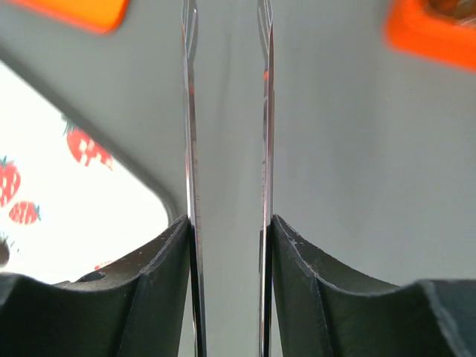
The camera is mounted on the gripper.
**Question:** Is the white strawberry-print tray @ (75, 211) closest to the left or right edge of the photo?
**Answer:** left

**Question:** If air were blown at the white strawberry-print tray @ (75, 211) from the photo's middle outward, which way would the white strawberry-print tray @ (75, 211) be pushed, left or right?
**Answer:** left

